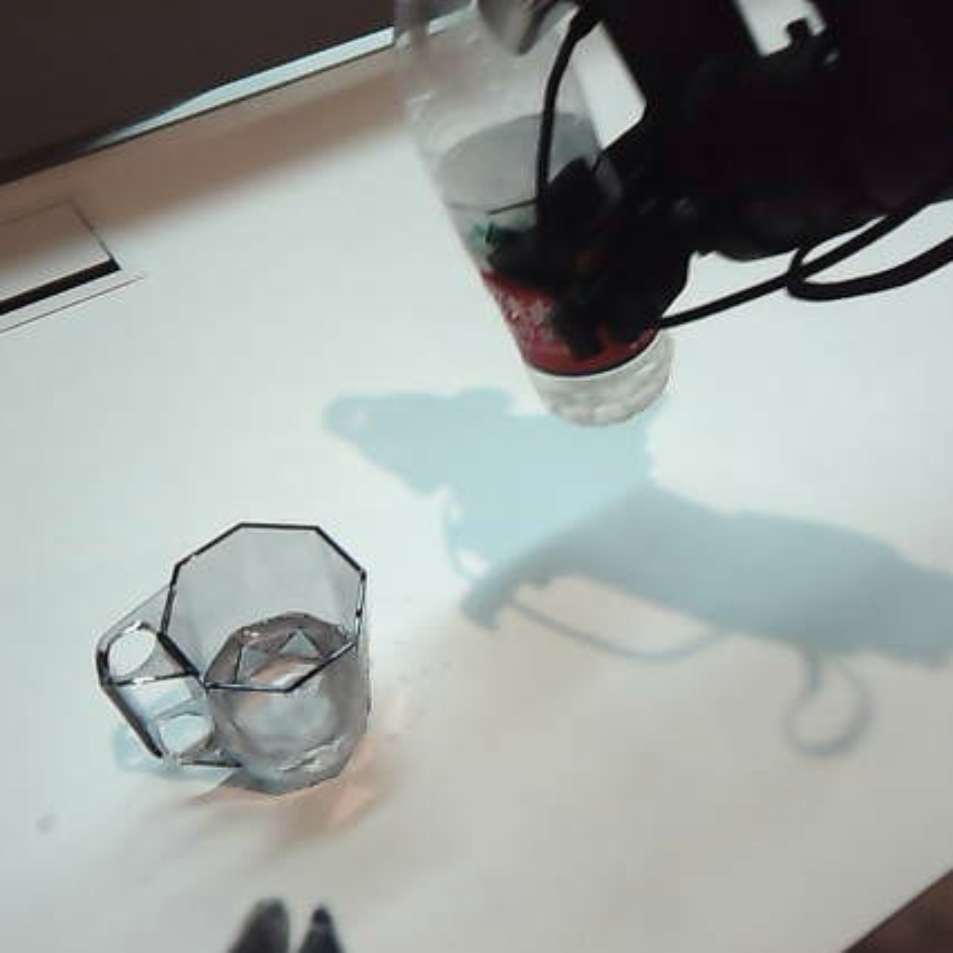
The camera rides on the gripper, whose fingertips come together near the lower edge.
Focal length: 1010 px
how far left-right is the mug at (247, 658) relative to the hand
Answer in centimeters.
6.3 to the left
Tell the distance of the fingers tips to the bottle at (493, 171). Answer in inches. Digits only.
12.3
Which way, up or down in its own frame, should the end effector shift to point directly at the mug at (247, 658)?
down
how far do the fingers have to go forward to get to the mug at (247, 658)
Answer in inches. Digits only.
12.8
